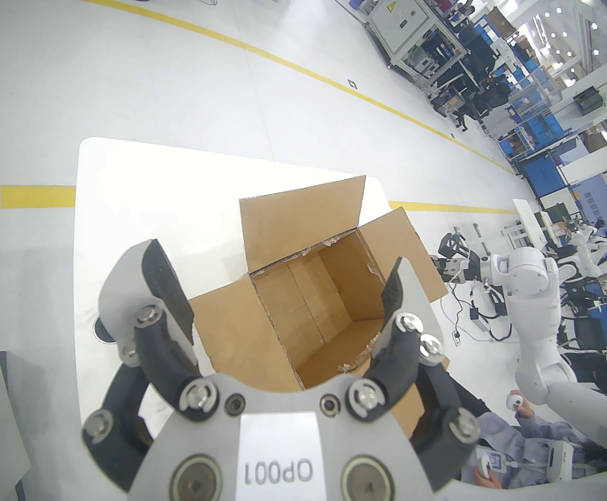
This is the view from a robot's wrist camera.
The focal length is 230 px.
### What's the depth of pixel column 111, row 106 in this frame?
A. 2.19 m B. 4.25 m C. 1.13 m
C

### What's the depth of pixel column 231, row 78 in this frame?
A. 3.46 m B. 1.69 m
B

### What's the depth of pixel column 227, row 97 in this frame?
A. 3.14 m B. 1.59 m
B

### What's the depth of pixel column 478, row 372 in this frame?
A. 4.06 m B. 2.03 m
B

